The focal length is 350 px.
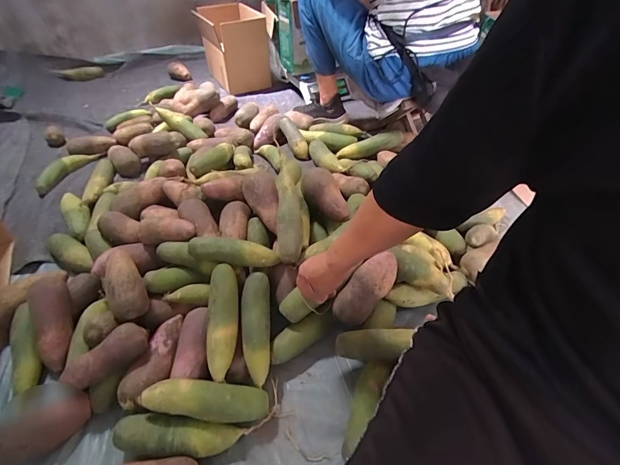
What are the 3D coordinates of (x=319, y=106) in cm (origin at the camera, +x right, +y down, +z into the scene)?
(3.8, -48.0, 134.1)

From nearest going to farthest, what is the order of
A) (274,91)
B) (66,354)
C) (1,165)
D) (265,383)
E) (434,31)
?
1. (265,383)
2. (66,354)
3. (434,31)
4. (1,165)
5. (274,91)

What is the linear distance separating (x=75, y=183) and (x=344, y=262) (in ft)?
3.521

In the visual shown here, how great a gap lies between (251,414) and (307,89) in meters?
1.296

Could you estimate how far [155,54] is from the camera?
200.0 centimetres

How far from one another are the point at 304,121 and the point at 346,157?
26.6cm

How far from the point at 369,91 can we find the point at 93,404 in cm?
103.9

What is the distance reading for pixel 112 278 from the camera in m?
0.666

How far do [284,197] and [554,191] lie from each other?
0.564 metres

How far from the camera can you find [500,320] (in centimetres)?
31.4

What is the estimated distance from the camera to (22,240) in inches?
37.06

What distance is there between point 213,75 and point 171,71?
0.697 ft

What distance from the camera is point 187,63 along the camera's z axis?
2.026m

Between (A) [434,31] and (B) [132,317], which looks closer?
(B) [132,317]

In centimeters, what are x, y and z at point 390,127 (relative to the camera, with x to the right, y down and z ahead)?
(29.7, -38.4, 128.8)

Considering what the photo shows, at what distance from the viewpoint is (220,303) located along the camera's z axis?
0.655 meters

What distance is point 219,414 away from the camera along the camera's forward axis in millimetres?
566

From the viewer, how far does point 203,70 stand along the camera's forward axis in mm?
2059

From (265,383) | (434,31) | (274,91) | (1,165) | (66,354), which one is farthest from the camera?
(274,91)

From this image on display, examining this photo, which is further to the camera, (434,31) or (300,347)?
(434,31)

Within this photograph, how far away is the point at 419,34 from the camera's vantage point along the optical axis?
933mm

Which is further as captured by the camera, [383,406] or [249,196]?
[249,196]

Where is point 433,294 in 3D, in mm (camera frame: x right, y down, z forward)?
(254, 127, 720)
